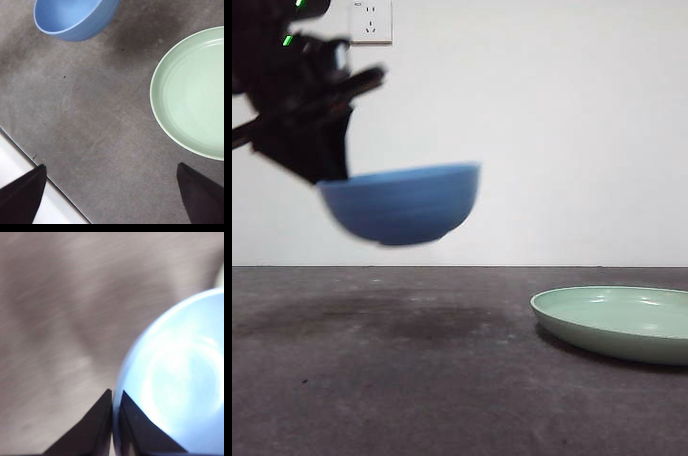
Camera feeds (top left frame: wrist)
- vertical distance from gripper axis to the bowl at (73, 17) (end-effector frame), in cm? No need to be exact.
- 9 centimeters up
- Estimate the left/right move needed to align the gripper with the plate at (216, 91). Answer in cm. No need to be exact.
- 15 centimeters right
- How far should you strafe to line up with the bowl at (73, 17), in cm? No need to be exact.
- 6 centimeters left
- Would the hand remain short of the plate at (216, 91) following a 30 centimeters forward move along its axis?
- nope
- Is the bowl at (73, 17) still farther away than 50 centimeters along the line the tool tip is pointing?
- nope
